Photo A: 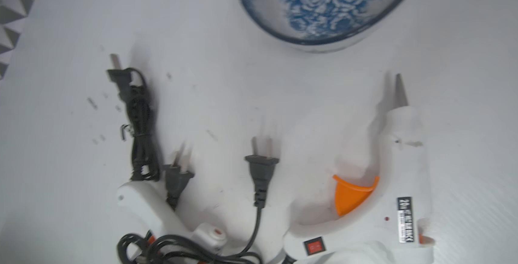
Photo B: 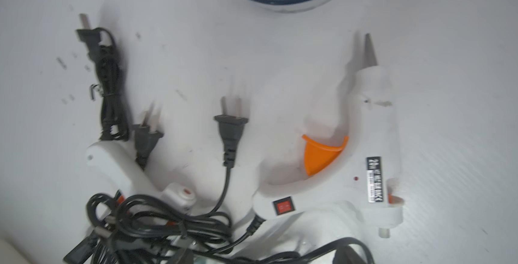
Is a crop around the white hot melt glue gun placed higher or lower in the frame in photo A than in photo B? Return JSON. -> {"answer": "lower"}
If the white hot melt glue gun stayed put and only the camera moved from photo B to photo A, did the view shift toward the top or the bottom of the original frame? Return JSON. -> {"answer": "the top"}
